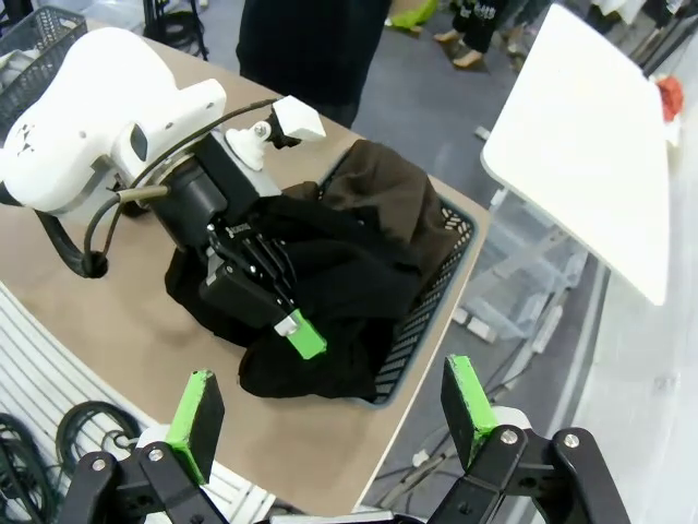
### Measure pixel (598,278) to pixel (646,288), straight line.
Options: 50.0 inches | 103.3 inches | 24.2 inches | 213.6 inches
50.0 inches

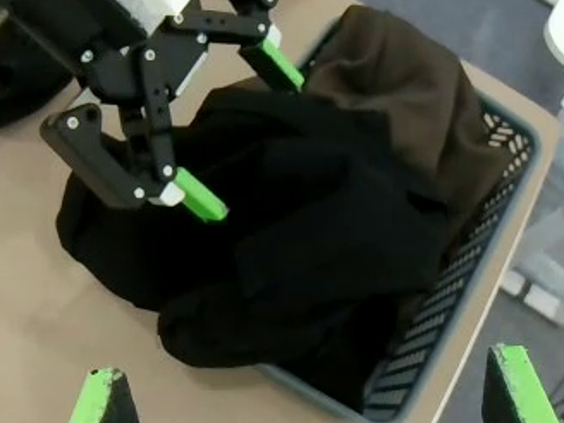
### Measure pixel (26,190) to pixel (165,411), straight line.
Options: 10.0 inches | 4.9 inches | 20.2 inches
10.0 inches

